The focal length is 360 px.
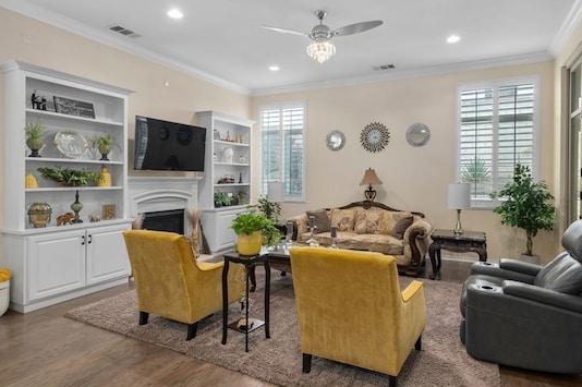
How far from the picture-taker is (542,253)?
5.25m

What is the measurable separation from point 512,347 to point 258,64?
16.9ft

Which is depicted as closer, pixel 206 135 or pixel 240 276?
pixel 240 276

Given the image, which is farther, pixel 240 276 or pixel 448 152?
pixel 448 152

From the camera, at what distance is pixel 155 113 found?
566 cm

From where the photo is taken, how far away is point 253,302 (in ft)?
13.2

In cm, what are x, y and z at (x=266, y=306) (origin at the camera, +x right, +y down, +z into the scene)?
(-20, 96, 310)

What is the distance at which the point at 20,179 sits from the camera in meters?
3.85

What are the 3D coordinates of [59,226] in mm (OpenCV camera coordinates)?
(-2550, 355, 4121)

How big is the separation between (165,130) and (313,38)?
2.78 metres

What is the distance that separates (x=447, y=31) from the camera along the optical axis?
14.5 feet

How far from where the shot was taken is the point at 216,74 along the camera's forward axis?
6.59 m

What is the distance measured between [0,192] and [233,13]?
10.4ft

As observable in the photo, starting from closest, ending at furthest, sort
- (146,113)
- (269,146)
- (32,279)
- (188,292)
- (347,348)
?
(347,348), (188,292), (32,279), (146,113), (269,146)

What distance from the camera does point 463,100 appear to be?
573cm

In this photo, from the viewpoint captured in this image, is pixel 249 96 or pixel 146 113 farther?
pixel 249 96

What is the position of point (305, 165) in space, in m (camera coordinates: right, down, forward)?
(0.30, -0.57, 7.15)

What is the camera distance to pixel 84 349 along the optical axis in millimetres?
3041

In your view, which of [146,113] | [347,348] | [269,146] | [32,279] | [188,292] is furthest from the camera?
[269,146]

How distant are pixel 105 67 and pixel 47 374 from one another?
12.5 ft

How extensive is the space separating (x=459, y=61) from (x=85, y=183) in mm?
5649

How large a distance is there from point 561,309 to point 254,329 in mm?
2357

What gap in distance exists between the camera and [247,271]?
297 cm
